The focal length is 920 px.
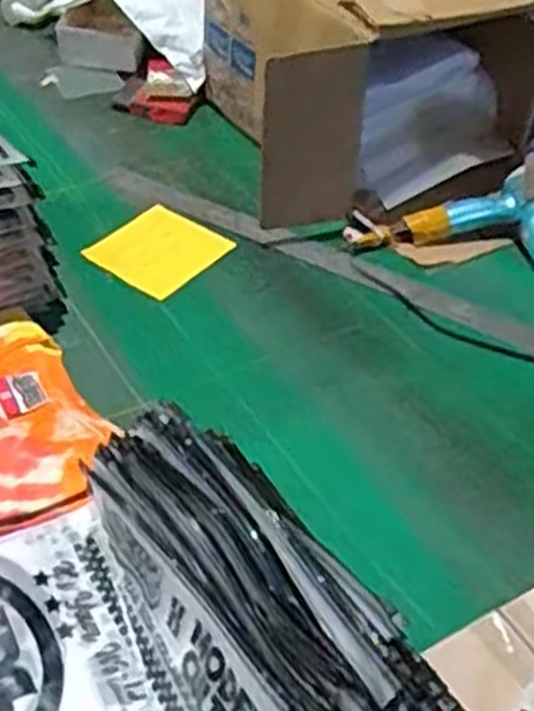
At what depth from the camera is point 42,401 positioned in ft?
2.522

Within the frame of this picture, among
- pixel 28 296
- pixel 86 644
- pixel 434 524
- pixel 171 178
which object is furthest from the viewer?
pixel 171 178

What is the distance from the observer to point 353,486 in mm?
804

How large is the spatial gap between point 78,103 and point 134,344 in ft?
1.691

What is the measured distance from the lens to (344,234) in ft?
3.405

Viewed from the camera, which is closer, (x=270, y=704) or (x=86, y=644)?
(x=270, y=704)

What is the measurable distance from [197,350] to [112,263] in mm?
152

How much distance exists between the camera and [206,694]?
0.552 metres

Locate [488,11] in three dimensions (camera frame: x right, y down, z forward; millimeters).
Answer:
(247, -383, 1004)

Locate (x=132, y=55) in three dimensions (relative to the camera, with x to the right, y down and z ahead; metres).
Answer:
(-0.196, -0.440, 1.299)

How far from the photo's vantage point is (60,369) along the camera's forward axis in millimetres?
814

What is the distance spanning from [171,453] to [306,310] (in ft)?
1.084

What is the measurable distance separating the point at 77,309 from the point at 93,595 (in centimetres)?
34.5

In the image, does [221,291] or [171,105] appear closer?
[221,291]

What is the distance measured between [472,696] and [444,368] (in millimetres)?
327

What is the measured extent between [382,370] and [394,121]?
12.89 inches

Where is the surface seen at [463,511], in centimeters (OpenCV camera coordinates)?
(16.0, 12.6, 78.9)

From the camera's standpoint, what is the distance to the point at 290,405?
0.857 m

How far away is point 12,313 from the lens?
2.827 ft

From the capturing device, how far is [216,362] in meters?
0.878

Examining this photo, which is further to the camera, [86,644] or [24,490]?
[24,490]

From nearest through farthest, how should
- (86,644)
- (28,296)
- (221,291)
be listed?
1. (86,644)
2. (28,296)
3. (221,291)

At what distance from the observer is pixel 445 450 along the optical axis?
32.47 inches
